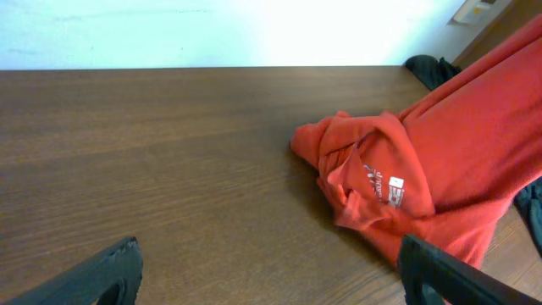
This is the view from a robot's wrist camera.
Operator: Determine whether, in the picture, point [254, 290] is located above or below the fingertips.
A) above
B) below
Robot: B
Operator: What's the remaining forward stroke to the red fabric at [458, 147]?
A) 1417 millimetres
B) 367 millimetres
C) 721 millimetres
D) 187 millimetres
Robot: D
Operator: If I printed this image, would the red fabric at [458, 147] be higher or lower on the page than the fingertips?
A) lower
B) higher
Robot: B
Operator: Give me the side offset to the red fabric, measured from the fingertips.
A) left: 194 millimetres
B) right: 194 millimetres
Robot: B
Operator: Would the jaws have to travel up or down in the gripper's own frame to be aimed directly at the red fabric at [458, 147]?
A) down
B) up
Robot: A
